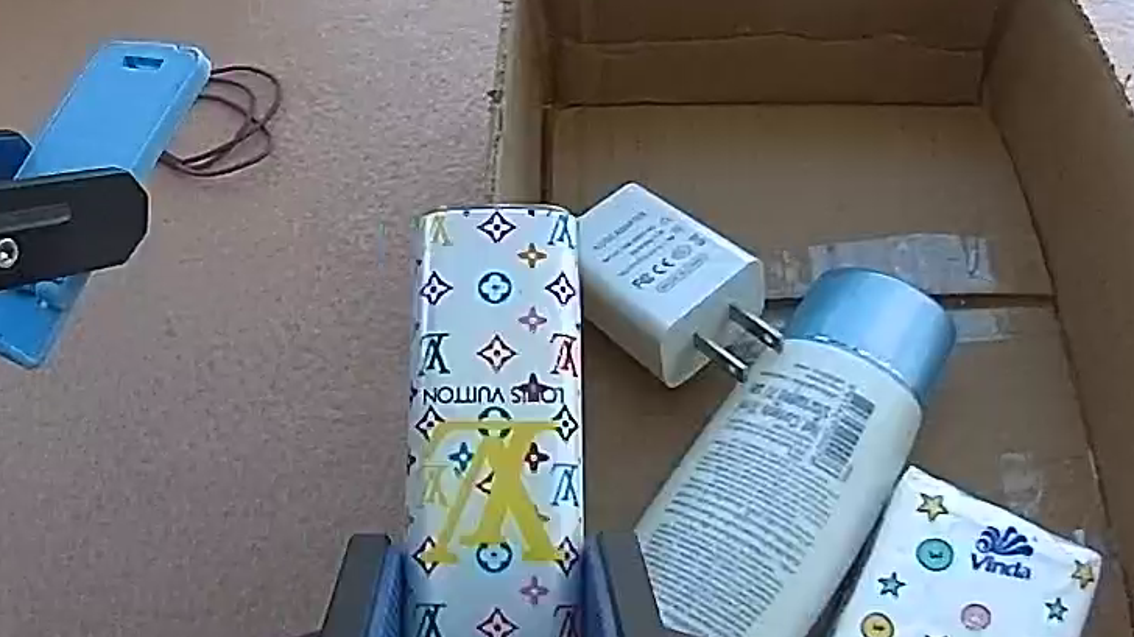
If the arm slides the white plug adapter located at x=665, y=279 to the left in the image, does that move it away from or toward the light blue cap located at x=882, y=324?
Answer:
Away from.
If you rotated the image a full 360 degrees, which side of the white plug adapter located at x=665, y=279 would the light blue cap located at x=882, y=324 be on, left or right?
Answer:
Right.
